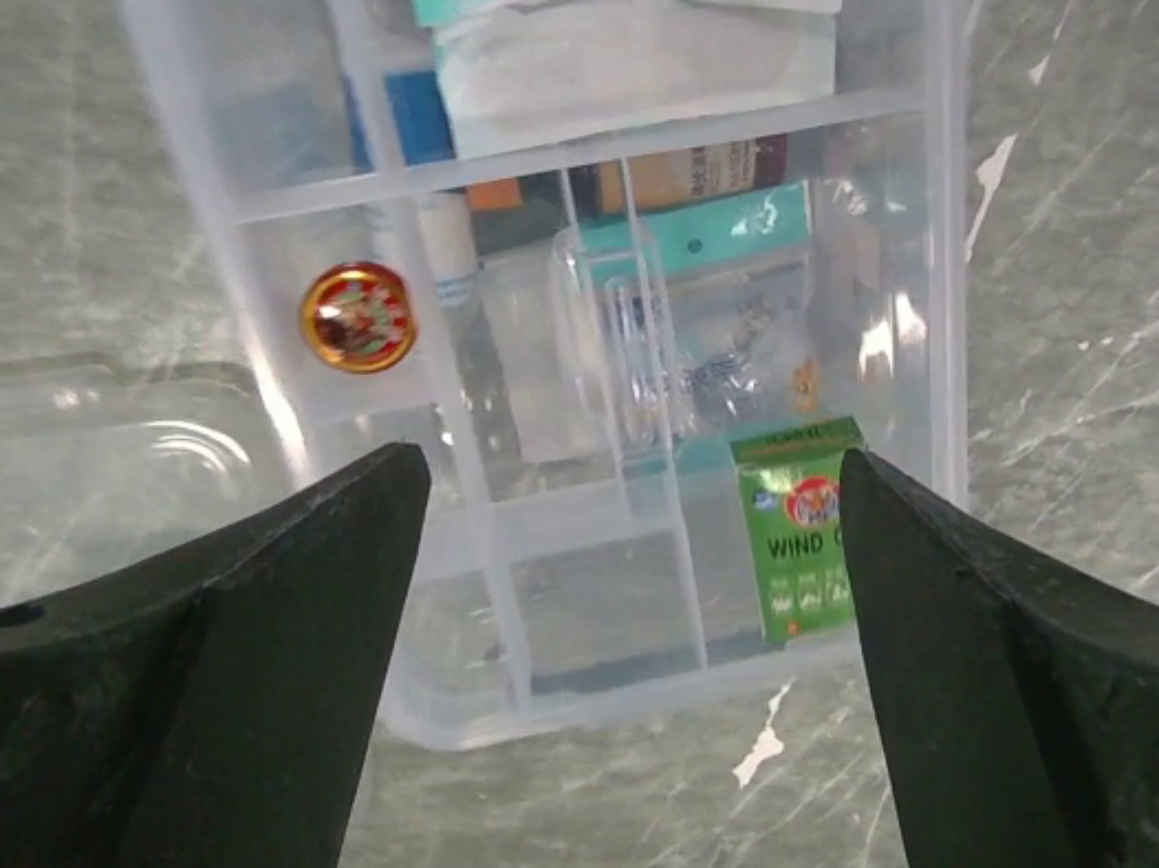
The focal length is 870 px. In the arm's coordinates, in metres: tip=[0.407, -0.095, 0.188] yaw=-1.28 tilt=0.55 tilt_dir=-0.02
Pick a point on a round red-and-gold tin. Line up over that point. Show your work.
Round red-and-gold tin: at (358, 316)
Where the gripper would land: (598, 273)
Gap right in the picture ≈ -0.061 m
Gap up in the picture ≈ 0.012 m (measured parallel to the ground, though from here the point appears below the landing spot)
Picture right, in the arm's axes = (cos(yaw), sin(yaw)) = (cos(-1.28), sin(-1.28)) = (0.287, -0.958)
Picture up, in the arm's axes = (-sin(yaw), cos(yaw)) = (0.958, 0.287)
Move = gap right × picture right + gap up × picture up = -0.061 × (0.287, -0.958) + 0.012 × (0.958, 0.287) = (-0.006, 0.062) m
Target = tip + move = (0.407, -0.095) + (-0.006, 0.062) = (0.401, -0.033) m
Distance to move = √((-0.006)² + 0.062²) = 0.062 m
Lined up already (within 0.02 m)? 0.062 ≥ 0.02, so no
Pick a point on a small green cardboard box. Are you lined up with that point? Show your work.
Small green cardboard box: at (798, 529)
Where the gripper would land: (598, 273)
Gap right in the picture ≈ 0.042 m
Gap up in the picture ≈ -0.048 m
Picture right, in the arm's axes = (cos(yaw), sin(yaw)) = (cos(-1.28), sin(-1.28)) = (0.287, -0.958)
Picture up, in the arm's axes = (-sin(yaw), cos(yaw)) = (0.958, 0.287)
Move = gap right × picture right + gap up × picture up = 0.042 × (0.287, -0.958) + (-0.048) × (0.958, 0.287) = (-0.034, -0.054) m
Target = tip + move = (0.407, -0.095) + (-0.034, -0.054) = (0.373, -0.149) m
Distance to move = √((-0.034)² + (-0.054)²) = 0.064 m
Lined up (within 0.02 m)? 0.064 ≥ 0.02, so no
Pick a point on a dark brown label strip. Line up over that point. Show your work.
Dark brown label strip: at (701, 172)
Where the gripper would land: (598, 273)
Gap right in the picture ≈ 0.032 m
Gap up in the picture ≈ 0.031 m
Picture right, in the arm's axes = (cos(yaw), sin(yaw)) = (cos(-1.28), sin(-1.28)) = (0.287, -0.958)
Picture up, in the arm's axes = (-sin(yaw), cos(yaw)) = (0.958, 0.287)
Move = gap right × picture right + gap up × picture up = 0.032 × (0.287, -0.958) + 0.031 × (0.958, 0.287) = (0.039, -0.022) m
Target = tip + move = (0.407, -0.095) + (0.039, -0.022) = (0.446, -0.117) m
Distance to move = √(0.039² + (-0.022)²) = 0.045 m
Lined up already (within 0.02 m)? 0.045 ≥ 0.02, so no
